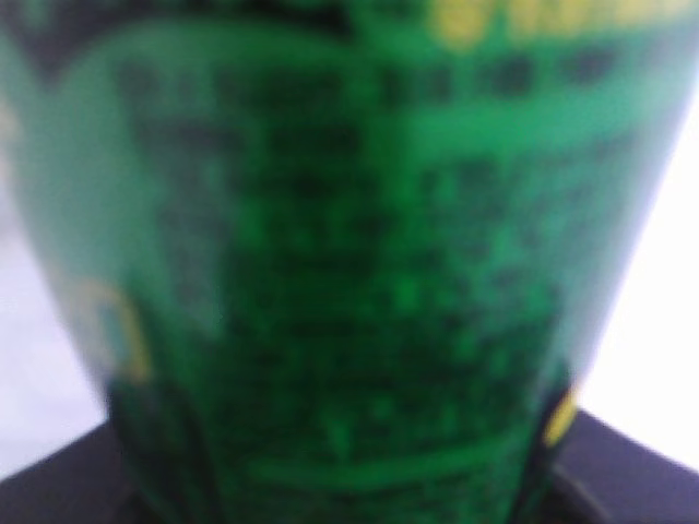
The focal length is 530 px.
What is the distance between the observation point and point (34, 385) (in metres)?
0.170

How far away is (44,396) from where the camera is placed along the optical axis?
172 mm
